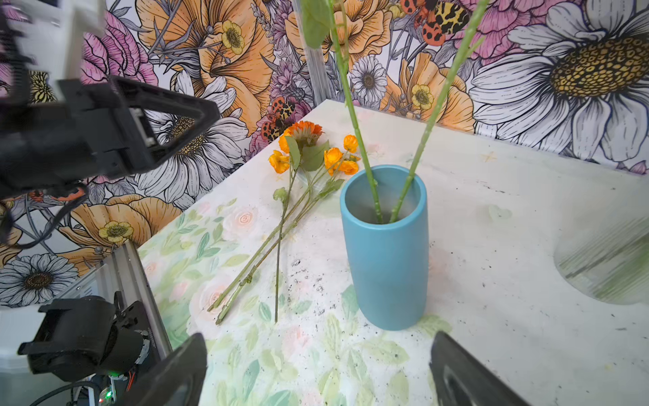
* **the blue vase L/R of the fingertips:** right
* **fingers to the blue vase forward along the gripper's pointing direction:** 0.092 m
